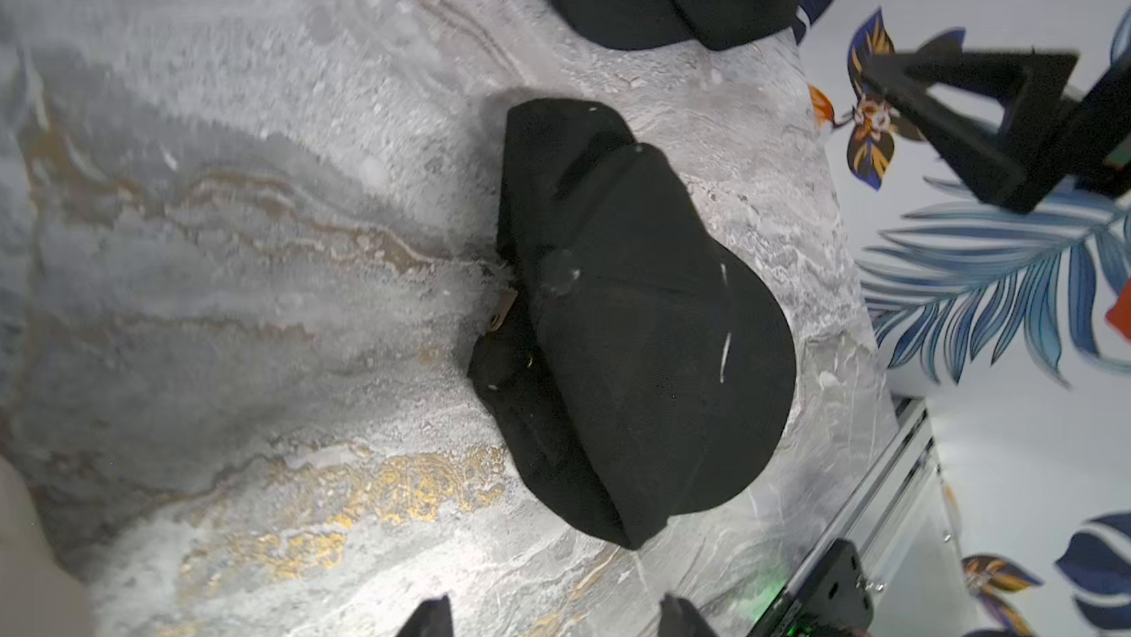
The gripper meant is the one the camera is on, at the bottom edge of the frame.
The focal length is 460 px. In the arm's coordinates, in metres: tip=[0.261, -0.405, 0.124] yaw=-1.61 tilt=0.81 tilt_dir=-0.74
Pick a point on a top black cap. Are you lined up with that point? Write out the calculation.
Top black cap: at (624, 14)
Going straight down, the gripper lands at: (404, 528)
Error right in the image: about 0.113 m
Error up in the image: about 0.262 m
Image right, in the arm's axes = (cos(yaw), sin(yaw)) = (cos(-1.61), sin(-1.61)) = (-0.039, -0.999)
Image up, in the arm's axes = (-sin(yaw), cos(yaw)) = (0.999, -0.039)
Move = error right * image right + error up * image up = 0.113 * (-0.039, -0.999) + 0.262 * (0.999, -0.039) = (0.257, -0.123) m
Goal = tip + move = (0.261, -0.405) + (0.257, -0.123) = (0.518, -0.528) m
Distance to move = sqrt(0.257^2 + (-0.123)^2) = 0.285 m
Lined up (within 0.02 m)? 0.285 >= 0.02, so no
